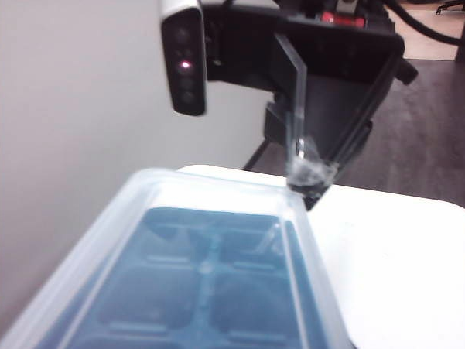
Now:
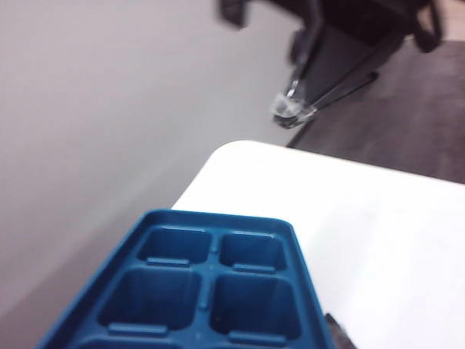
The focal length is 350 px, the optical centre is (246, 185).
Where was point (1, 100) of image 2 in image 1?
out of view
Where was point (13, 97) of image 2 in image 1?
out of view
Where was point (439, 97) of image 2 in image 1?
[385, 112]
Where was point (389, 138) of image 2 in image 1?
hidden
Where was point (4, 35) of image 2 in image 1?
out of view
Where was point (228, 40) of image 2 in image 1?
hidden
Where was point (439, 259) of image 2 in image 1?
[381, 268]
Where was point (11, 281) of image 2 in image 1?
out of view
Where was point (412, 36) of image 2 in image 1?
moved
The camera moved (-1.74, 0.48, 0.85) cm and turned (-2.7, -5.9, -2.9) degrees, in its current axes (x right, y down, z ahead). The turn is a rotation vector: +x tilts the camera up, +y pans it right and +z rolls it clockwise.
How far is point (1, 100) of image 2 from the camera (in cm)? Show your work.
Same point in image 1: out of view, so can't triangulate
Depth by eye ≈ 54.8 cm
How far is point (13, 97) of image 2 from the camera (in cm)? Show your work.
Same point in image 1: out of view, so can't triangulate
Depth by eye ≈ 56.3 cm
